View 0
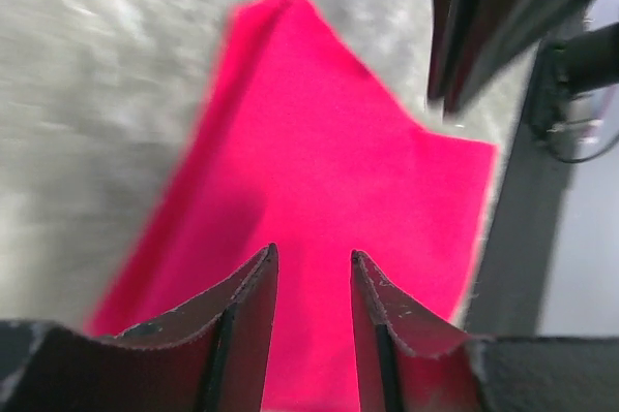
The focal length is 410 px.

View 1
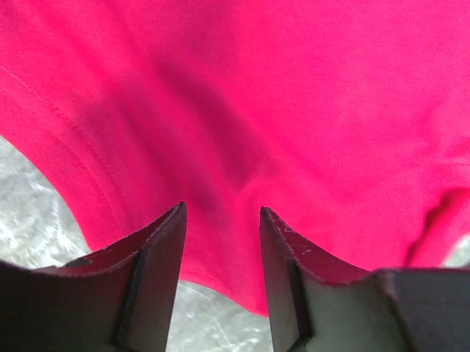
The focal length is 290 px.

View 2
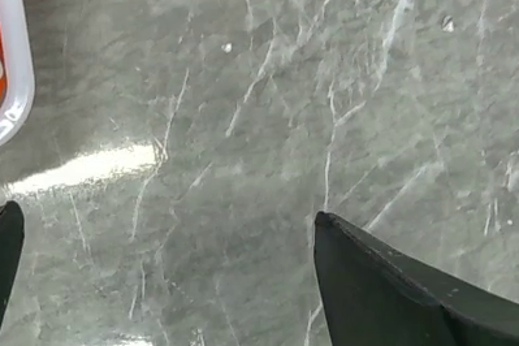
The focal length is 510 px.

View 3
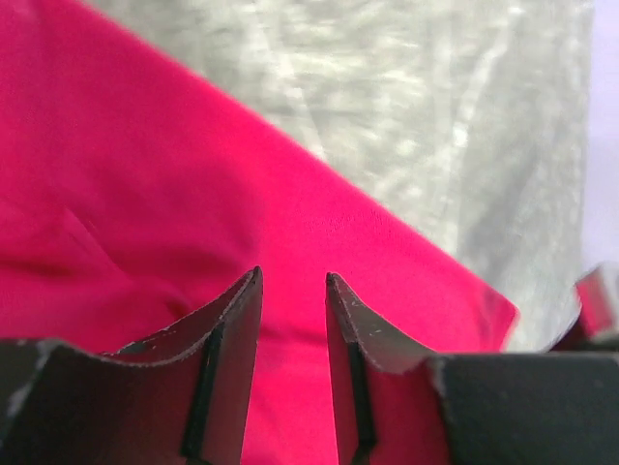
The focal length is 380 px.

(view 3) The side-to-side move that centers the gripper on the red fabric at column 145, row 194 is 5.7 centimetres to the left.
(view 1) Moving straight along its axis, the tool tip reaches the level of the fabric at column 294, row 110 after 5.5 centimetres.
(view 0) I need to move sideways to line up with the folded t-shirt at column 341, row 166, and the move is 1.2 centimetres to the right.
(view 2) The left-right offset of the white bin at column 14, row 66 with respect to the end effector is 8.8 centimetres to the left.
